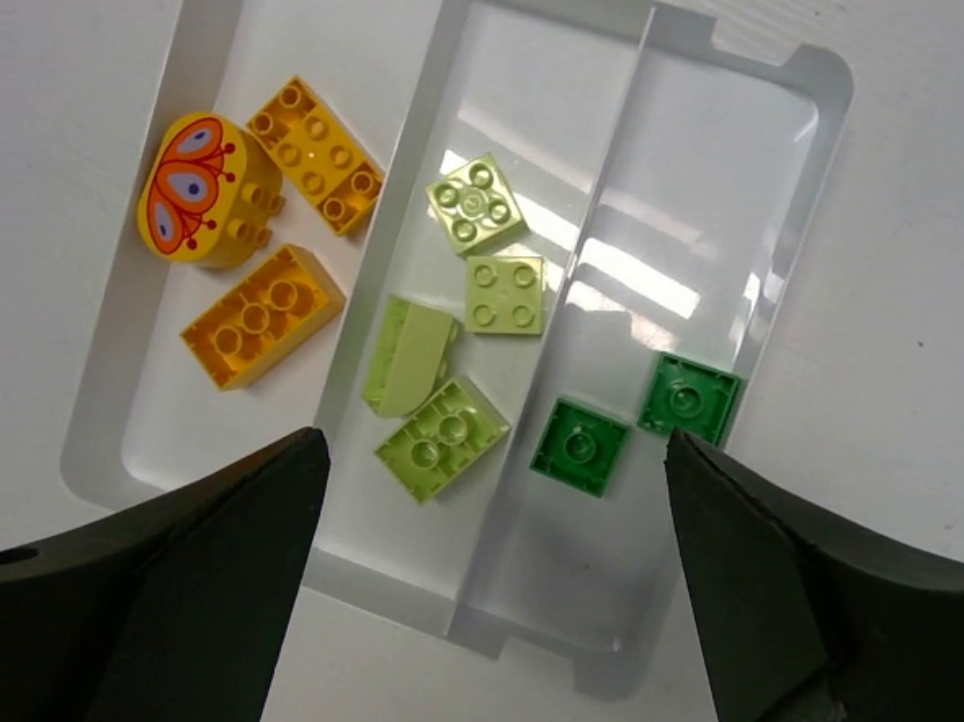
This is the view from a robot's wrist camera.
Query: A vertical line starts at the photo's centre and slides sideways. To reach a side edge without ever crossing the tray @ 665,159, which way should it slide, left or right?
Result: Left.
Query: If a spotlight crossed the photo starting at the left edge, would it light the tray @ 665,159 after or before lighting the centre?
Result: After.
